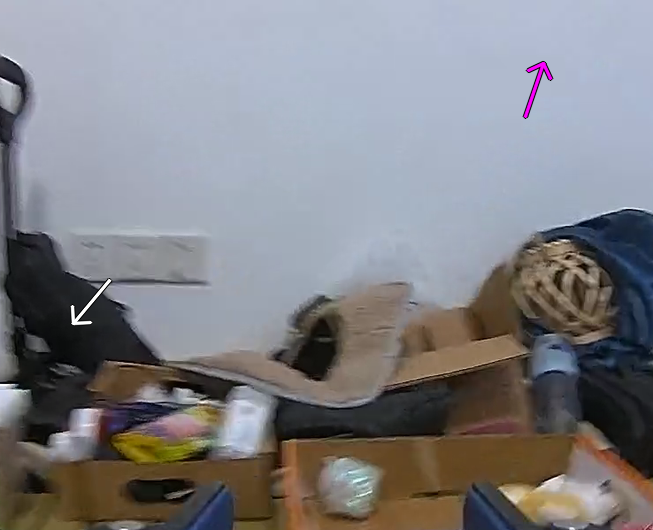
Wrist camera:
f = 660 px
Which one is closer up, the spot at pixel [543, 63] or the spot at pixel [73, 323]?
spot at pixel [73, 323]

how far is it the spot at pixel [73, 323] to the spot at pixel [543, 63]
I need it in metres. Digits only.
0.99

